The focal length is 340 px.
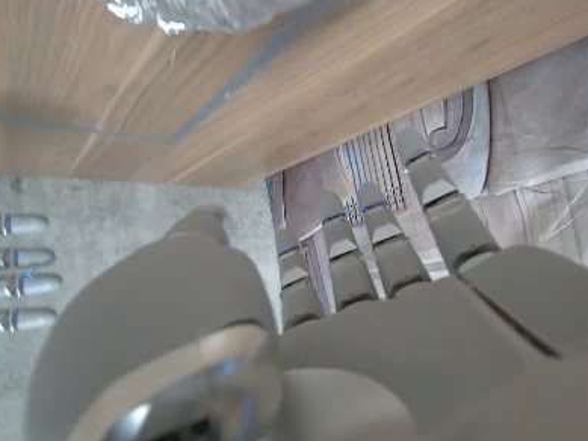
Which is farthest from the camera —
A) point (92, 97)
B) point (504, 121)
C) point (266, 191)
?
point (266, 191)

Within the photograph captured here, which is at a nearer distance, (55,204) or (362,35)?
(362,35)

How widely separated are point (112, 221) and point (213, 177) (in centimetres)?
19.7

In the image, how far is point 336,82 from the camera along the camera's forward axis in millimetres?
371

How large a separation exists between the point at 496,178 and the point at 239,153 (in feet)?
1.252

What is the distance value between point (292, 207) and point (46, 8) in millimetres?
497

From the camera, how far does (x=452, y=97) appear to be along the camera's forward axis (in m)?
0.448

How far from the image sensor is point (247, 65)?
1.054 feet

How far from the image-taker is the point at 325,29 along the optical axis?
0.282 meters

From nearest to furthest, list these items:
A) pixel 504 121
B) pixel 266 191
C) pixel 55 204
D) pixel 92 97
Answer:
1. pixel 92 97
2. pixel 504 121
3. pixel 55 204
4. pixel 266 191

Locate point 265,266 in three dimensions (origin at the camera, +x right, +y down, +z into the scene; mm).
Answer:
(-67, 102, 814)

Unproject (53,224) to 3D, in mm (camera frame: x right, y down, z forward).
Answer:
(-397, 6, 584)

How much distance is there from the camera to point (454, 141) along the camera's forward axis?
0.449 metres

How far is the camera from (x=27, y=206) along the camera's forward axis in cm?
56.9

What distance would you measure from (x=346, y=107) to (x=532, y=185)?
0.239m

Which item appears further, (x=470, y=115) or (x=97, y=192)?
(x=97, y=192)

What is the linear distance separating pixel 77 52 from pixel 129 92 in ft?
0.230

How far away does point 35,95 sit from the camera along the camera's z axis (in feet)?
1.113

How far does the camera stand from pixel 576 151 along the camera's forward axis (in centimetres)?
34.2

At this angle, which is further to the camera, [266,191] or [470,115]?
[266,191]

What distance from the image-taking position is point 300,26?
27.5 centimetres

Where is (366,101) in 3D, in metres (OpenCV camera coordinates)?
(0.094, -0.139, 0.425)

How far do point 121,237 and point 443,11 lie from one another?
1.993 feet
